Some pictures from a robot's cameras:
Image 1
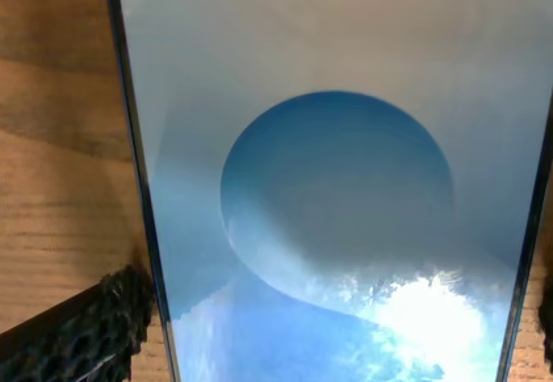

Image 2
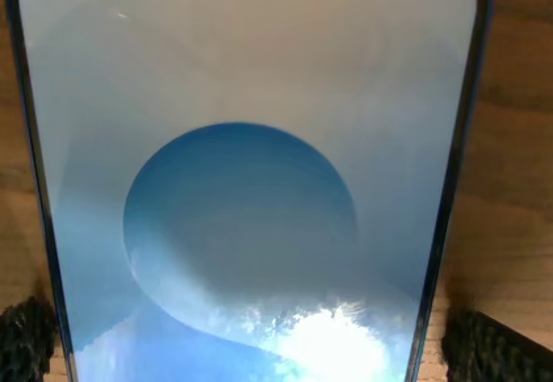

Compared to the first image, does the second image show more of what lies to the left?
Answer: No.
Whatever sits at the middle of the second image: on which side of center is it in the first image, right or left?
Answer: Right.
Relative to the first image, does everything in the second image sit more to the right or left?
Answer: Left.
